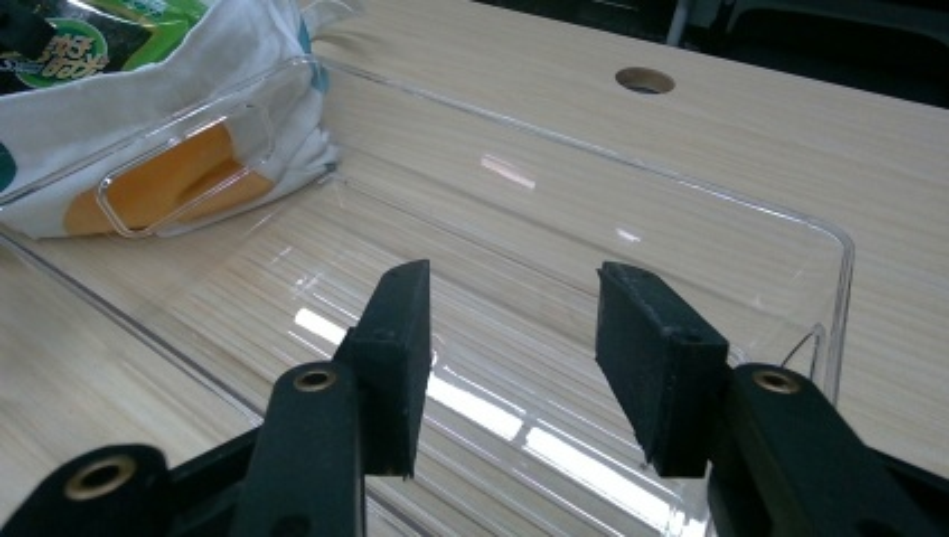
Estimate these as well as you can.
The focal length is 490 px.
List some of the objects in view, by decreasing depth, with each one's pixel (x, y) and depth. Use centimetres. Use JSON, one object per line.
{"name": "clear plastic tray", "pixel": [515, 220], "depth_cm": 28.3}
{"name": "white fabric bag", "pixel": [227, 124], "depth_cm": 23.7}

